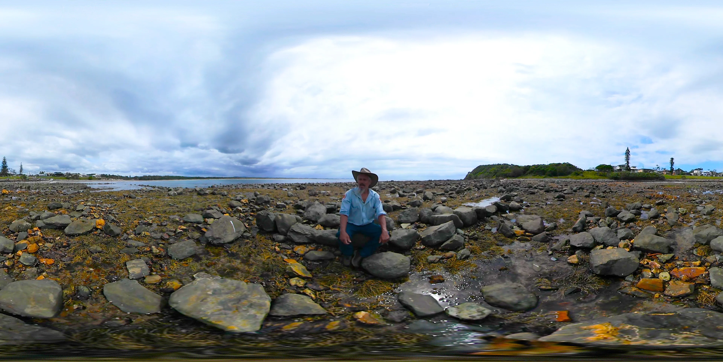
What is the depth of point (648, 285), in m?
3.857
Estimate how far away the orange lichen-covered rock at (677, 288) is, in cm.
368.4
